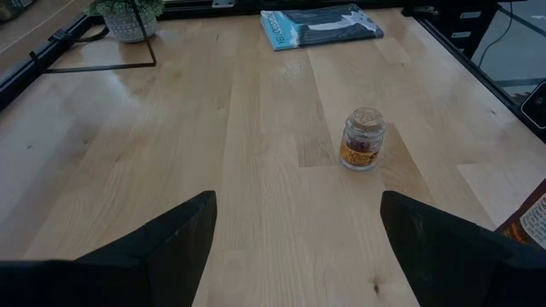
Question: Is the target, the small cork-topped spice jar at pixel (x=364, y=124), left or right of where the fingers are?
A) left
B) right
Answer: B

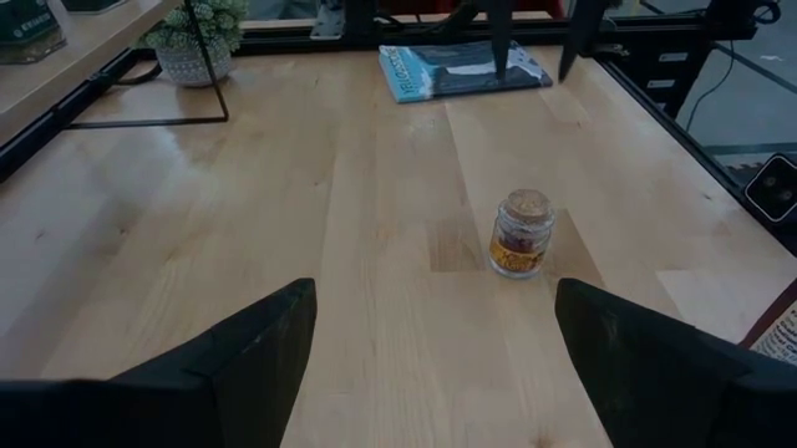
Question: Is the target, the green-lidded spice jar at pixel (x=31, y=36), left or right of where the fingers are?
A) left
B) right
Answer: A

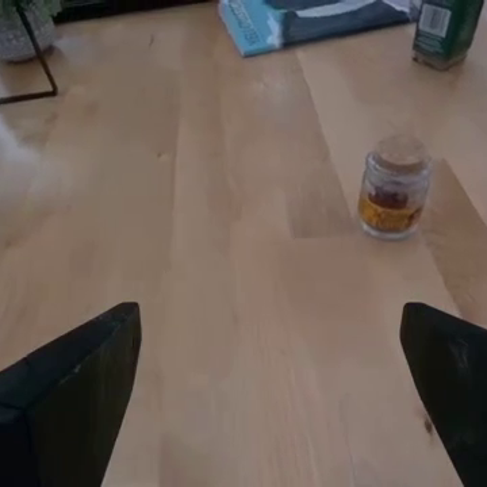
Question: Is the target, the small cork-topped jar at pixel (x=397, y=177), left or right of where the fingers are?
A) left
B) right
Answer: B

